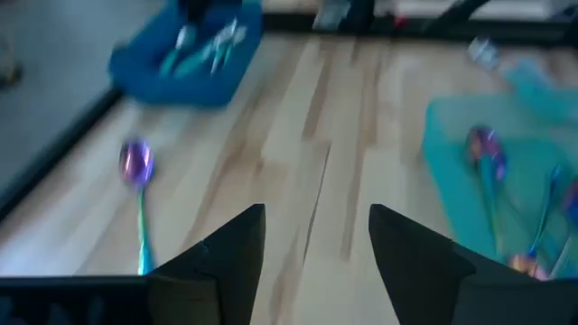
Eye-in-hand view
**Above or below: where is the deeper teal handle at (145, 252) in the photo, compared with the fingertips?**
below

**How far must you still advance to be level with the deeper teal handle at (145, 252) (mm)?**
163 millimetres

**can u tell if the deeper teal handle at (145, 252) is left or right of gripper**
left

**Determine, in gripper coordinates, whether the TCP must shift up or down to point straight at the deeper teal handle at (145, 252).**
down

